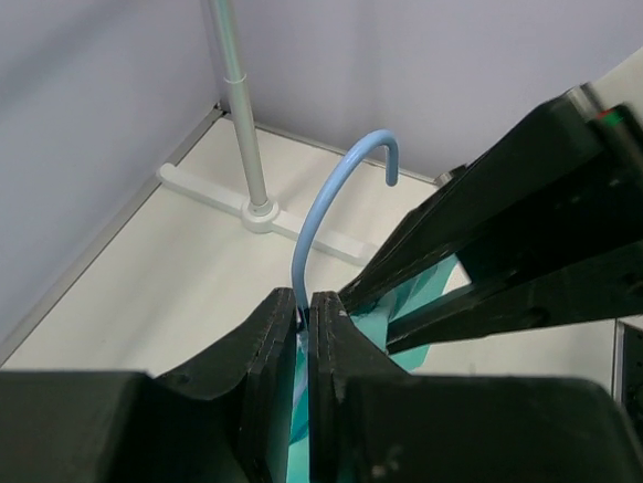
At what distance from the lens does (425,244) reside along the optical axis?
0.550 ft

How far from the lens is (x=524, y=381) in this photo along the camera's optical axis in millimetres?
33

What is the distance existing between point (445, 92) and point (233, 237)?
0.382 meters

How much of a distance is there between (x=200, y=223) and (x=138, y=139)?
165 millimetres

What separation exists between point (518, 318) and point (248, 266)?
0.494m

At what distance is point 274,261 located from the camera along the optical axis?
2.052ft

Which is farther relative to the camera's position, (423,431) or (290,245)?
(290,245)

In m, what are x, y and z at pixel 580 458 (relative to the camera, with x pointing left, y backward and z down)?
(-0.018, -0.030, 0.015)

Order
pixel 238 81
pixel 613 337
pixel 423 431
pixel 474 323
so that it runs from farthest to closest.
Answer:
pixel 613 337 > pixel 238 81 > pixel 474 323 > pixel 423 431

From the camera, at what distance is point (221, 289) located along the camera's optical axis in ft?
1.958

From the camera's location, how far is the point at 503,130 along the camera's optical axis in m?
0.651

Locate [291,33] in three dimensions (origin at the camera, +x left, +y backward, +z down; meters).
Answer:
(0.047, -0.673, -0.322)

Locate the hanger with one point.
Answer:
(335, 189)

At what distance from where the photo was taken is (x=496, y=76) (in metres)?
0.595

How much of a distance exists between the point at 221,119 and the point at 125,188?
0.226 meters

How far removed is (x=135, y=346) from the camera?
546 millimetres

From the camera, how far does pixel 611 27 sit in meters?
0.498

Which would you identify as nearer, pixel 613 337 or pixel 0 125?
pixel 0 125
